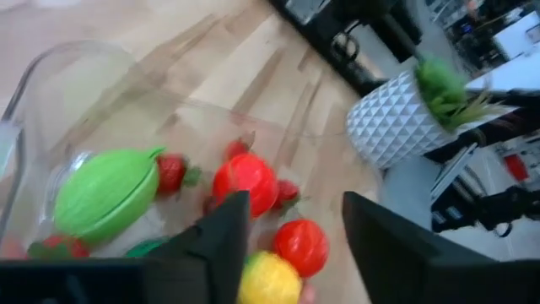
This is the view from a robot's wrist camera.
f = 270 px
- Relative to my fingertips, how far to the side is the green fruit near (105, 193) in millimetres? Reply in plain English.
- It's 114mm to the left.
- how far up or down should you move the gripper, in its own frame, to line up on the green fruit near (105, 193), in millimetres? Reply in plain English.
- Move 25mm down.
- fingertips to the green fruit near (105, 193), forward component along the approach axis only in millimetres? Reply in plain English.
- Roughly 54mm ahead of the tips.
